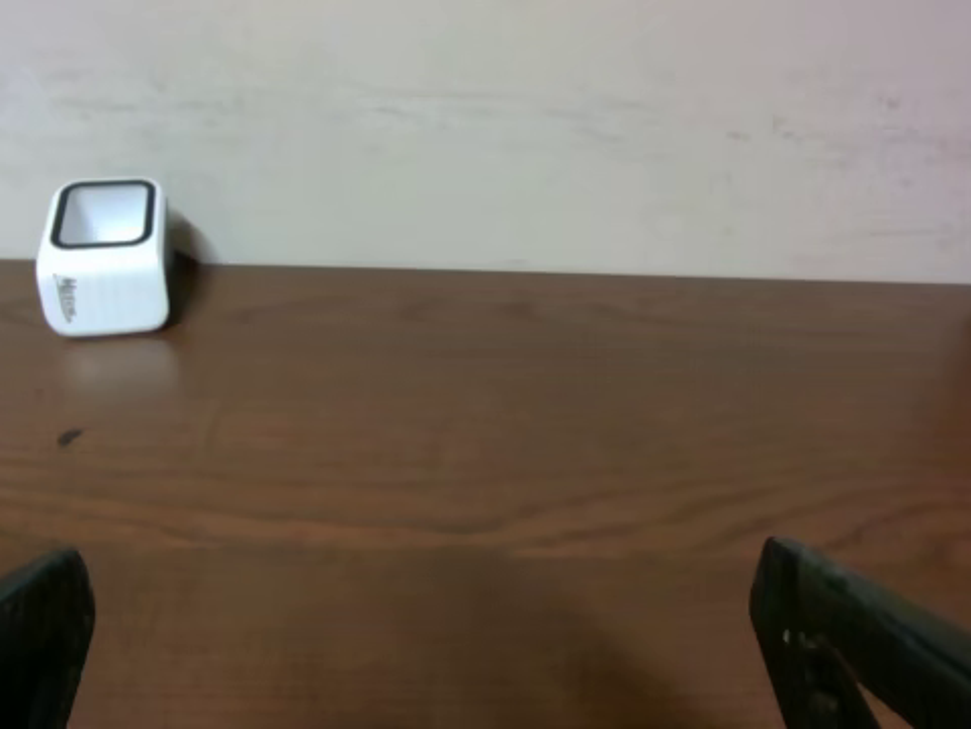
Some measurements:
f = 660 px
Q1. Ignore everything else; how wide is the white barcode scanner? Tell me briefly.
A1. About 90mm, judging by the image.

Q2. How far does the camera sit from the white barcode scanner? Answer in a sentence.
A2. It's about 476mm away.

